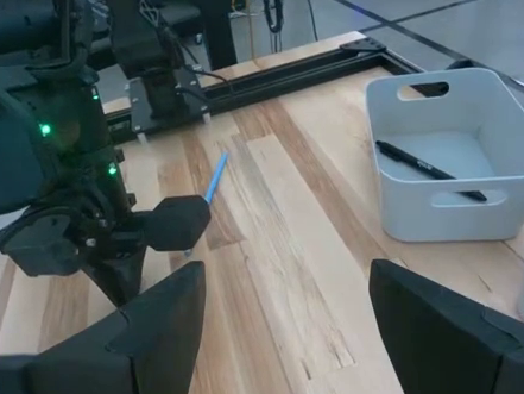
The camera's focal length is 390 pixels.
Distance from the fingertips to the black pen: 0.392 meters.
